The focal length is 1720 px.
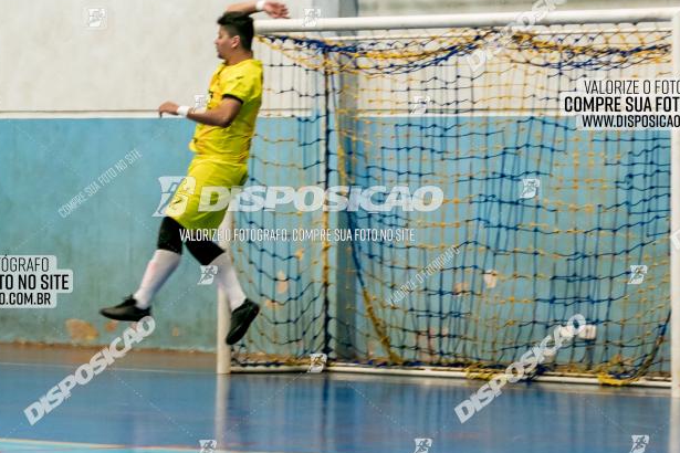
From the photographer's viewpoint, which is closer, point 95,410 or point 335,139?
point 95,410

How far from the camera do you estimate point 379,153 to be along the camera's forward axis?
583 inches

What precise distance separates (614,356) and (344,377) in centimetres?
219

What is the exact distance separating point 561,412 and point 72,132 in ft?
23.1

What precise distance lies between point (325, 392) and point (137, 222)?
4.42 metres

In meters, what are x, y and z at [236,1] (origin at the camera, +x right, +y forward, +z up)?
(-0.94, 15.64, 2.04)

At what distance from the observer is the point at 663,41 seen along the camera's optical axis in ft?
44.8

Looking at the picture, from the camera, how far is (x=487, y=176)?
14341mm

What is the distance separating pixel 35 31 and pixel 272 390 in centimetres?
584

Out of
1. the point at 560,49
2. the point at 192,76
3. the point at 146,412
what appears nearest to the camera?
the point at 146,412

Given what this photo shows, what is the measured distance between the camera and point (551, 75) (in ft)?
45.7

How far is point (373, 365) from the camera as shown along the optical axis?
1407 cm

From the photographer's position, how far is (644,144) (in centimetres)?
1383

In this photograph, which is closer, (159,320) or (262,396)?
(262,396)

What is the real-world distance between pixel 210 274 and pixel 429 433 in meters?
6.07

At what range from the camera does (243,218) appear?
1488cm

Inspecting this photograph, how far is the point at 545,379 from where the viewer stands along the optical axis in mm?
13222

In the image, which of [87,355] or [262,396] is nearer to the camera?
[262,396]

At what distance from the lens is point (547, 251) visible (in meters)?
14.2

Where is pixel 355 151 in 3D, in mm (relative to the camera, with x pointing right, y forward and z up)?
(133, 14876, 644)

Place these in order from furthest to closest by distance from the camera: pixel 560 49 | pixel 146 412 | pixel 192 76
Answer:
pixel 192 76 → pixel 560 49 → pixel 146 412

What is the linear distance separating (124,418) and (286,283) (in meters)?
4.81

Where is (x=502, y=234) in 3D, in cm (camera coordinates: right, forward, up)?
(135, 1432, -7)
